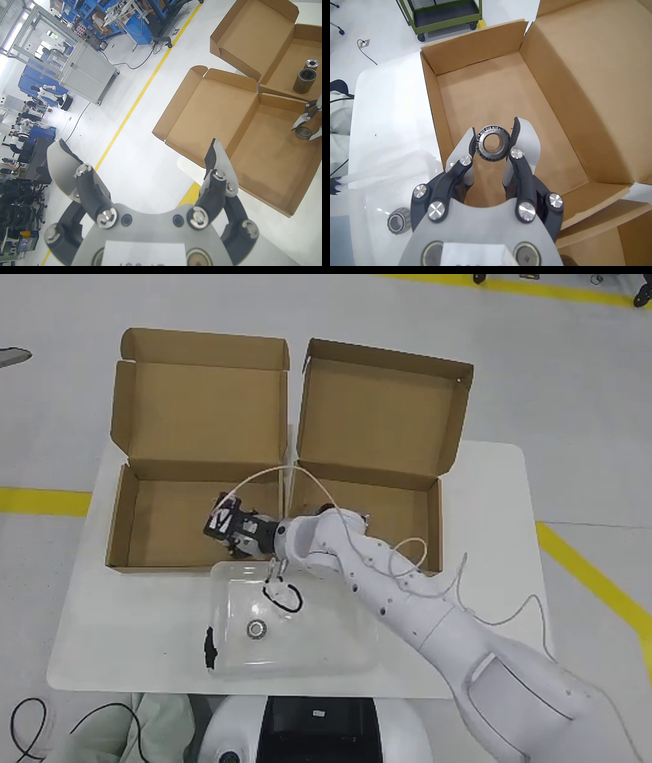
Operator: What's the range from the camera to the spot at pixel x=604, y=39?
Robot: 167 mm.
Operator: Need depth of the spot at pixel x=469, y=198 from the camera.
Robot: 187 mm.
Operator: What's the range from the camera to the spot at pixel x=409, y=44?
Robot: 1140 mm.
Operator: depth of the spot at pixel x=451, y=161
Robot: 87 mm.
